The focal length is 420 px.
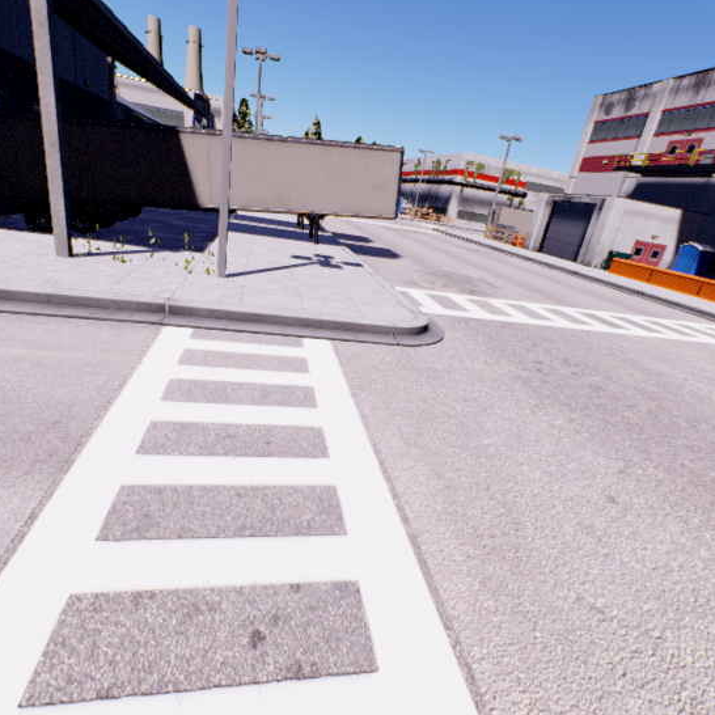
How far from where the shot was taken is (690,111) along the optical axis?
33.2 m

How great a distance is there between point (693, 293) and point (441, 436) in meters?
25.9

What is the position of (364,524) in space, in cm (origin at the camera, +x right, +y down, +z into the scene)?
(6, 144, 360)

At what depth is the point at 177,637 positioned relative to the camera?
2.48 metres

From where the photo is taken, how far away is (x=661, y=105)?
116 feet

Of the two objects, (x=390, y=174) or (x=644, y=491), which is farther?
(x=390, y=174)

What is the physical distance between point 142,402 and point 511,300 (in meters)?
13.0

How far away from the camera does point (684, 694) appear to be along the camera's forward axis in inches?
106

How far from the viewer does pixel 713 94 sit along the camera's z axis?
31582 millimetres

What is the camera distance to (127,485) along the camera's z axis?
3.55 metres

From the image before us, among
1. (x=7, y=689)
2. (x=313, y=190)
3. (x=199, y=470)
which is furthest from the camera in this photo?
(x=313, y=190)

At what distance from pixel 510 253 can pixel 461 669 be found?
34.2 m

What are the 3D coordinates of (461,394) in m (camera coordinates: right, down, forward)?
(1.60, 0.58, 6.50)

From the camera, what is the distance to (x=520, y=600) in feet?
10.3

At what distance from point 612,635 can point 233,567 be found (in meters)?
2.74

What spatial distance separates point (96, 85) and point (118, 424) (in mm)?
29427

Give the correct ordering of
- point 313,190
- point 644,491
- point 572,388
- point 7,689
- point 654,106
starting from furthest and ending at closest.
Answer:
point 654,106 > point 313,190 > point 572,388 > point 644,491 > point 7,689

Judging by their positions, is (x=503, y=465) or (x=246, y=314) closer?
(x=503, y=465)

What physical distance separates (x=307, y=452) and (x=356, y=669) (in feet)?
7.17

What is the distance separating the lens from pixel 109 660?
2.30 m

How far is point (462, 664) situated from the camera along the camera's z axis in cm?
263

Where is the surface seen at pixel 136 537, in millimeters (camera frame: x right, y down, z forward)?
(-1642, 1338, 3081)

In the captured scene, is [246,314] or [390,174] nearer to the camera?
[246,314]
